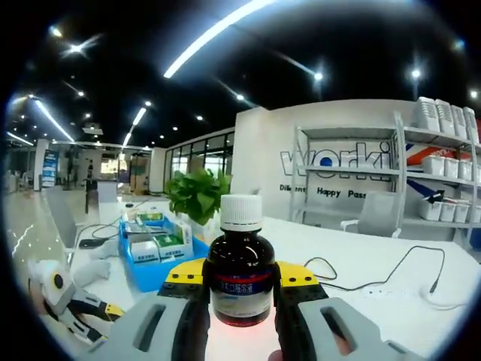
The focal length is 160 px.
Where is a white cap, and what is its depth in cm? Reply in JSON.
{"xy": [241, 210], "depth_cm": 9.3}
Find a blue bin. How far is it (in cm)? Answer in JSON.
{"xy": [147, 277], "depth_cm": 25.5}
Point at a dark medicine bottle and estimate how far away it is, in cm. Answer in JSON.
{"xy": [241, 256], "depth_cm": 8.8}
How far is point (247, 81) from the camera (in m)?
2.541
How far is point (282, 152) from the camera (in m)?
2.852
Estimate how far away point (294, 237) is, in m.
0.747
